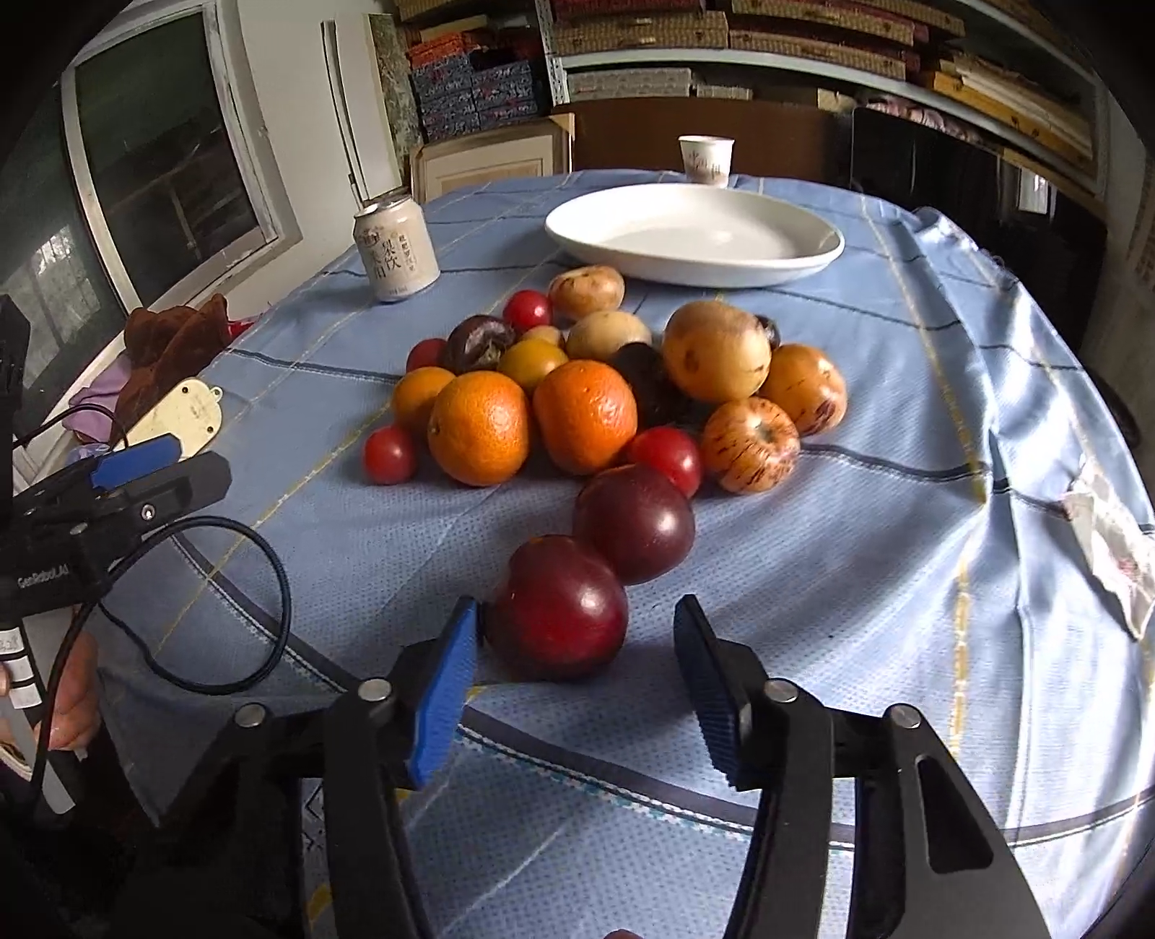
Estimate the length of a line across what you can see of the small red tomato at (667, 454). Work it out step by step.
Real size ≈ 2.8 cm
Endpoints: (637, 436), (701, 474)
Size in pixels = √((701 − 637)² + (474 − 436)²) = 74 px
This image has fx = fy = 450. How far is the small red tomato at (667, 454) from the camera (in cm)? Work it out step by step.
Depth = focal length × real size / size in pixels = 450 × 2.8 / 74 = 17.0 cm
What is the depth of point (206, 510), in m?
0.193
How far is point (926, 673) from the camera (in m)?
0.108
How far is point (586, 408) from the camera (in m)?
0.160
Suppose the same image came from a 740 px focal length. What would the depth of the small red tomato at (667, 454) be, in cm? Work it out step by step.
Depth = focal length × real size / size in pixels = 740 × 2.8 / 74 = 28.0 cm
